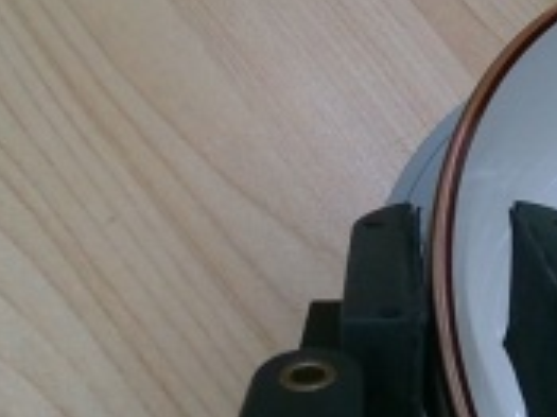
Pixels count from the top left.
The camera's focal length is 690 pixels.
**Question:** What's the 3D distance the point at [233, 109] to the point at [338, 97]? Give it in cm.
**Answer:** 2.5 cm

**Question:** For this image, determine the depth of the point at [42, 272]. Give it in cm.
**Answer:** 15.1 cm

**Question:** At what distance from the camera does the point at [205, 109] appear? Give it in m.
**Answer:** 0.168 m

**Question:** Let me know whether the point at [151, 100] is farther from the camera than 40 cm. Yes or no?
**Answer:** No

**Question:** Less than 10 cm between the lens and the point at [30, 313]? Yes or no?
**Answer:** No

